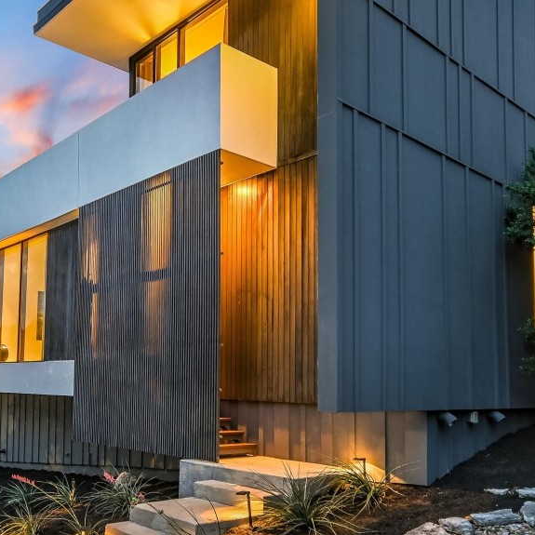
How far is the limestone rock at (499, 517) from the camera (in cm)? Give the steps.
Endpoints: (472, 521), (519, 514)
Actual size ≈ 36.0 cm
Apparent size = √((519 − 472)² + (521 − 514)²) = 48 px
Focal length ≈ 680 px
Distance from the camera = focal length × actual size / apparent size = 680 × 36.0 / 48 = 510.0 cm
